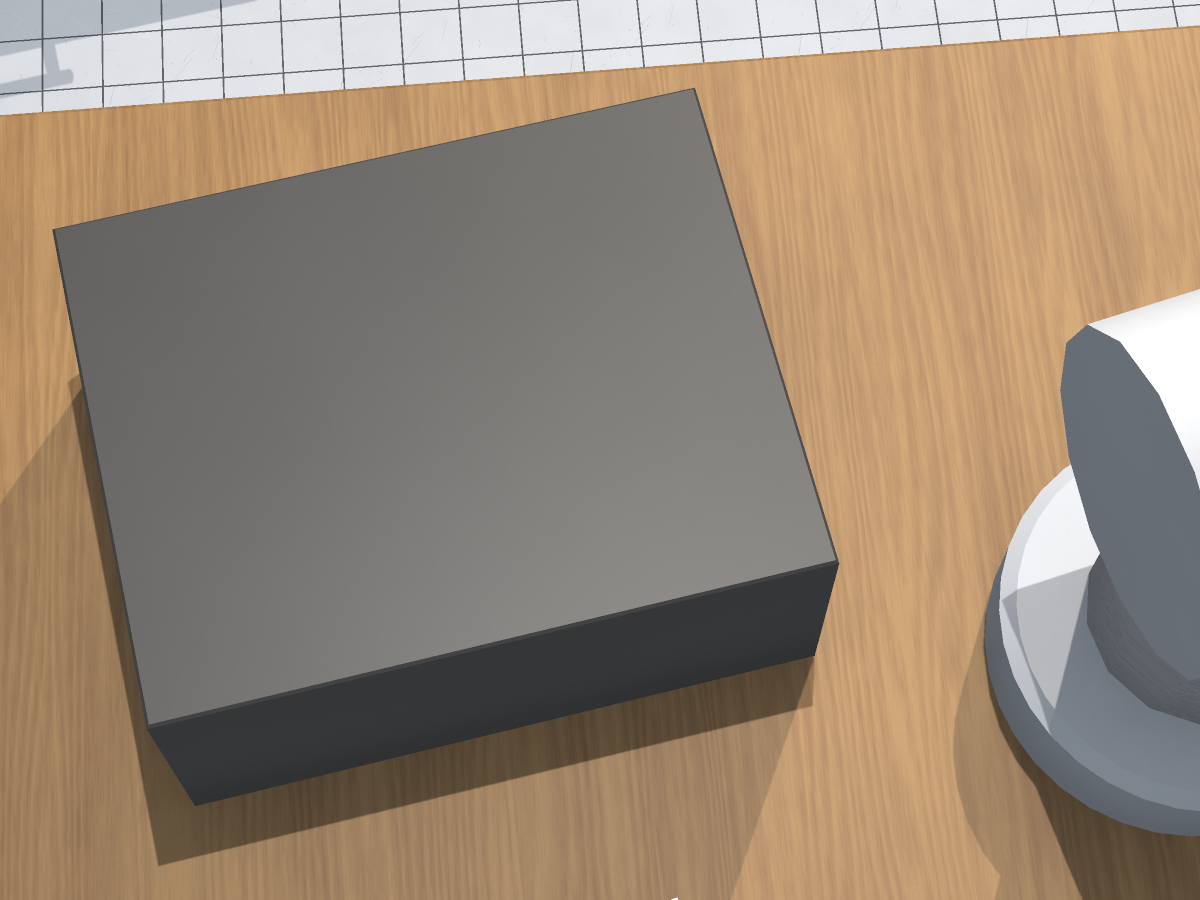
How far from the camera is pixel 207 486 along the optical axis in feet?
2.067

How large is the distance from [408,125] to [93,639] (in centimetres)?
18.3

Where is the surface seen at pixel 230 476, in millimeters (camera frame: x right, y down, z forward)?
(-93, 7, 631)

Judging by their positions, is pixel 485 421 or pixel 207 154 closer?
pixel 485 421

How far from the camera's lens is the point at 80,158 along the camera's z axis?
755 millimetres

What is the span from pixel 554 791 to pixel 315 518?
4.36 inches

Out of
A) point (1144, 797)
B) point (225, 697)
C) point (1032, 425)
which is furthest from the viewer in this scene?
point (1032, 425)

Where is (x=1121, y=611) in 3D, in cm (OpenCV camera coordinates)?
(13.2, 4.1, 63.1)

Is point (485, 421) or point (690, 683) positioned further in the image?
point (690, 683)

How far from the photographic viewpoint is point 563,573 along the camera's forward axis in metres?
0.621

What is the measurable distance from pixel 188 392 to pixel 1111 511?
235 millimetres

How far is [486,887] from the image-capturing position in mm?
672

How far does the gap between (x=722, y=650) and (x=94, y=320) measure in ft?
0.612

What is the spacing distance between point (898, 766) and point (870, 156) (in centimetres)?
18.9

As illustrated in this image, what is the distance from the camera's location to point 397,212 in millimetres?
659

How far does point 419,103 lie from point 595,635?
0.210 metres

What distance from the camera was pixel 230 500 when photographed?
2.063ft

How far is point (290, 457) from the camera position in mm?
633

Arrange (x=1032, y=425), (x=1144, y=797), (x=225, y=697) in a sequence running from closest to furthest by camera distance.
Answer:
1. (x=225, y=697)
2. (x=1144, y=797)
3. (x=1032, y=425)

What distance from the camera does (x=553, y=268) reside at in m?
0.653

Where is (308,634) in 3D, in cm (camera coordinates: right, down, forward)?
(-7.2, 4.5, 61.5)

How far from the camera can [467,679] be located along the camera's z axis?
635mm

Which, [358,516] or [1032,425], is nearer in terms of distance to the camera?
[358,516]
